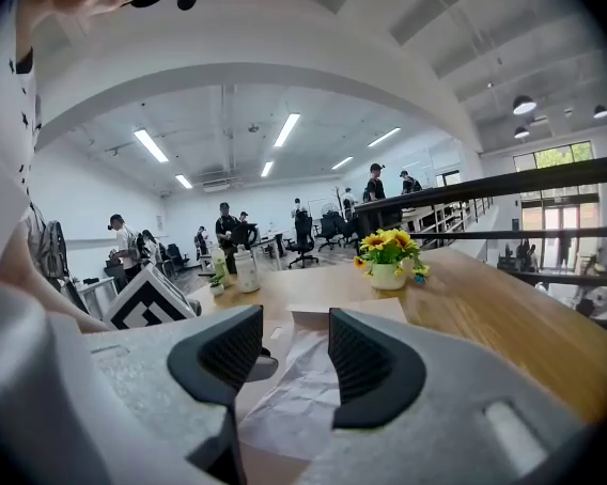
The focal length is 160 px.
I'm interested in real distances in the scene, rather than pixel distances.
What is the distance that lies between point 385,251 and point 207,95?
3489mm

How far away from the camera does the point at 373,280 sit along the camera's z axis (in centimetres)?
43.9

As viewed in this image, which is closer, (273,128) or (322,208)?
(273,128)

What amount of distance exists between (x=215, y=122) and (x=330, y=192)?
14.739 ft

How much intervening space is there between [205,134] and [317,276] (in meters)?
4.174

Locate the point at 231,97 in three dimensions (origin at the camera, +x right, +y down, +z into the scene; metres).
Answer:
(-1.290, -2.599, 2.109)

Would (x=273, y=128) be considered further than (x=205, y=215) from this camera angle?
No

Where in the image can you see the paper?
(299, 397)

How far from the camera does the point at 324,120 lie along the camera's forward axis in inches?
141.26

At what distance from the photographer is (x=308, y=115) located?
3299 millimetres

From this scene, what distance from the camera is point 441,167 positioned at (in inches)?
146.12

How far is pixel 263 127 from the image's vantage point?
3385 millimetres

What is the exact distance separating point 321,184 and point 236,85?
173.59 inches

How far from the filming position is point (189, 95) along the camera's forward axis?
5.639ft

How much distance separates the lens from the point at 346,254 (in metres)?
3.543

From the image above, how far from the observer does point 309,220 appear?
10.638ft

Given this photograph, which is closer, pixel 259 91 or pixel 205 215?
pixel 259 91

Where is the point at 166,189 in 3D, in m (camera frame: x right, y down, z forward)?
(-5.007, -1.854, 4.592)
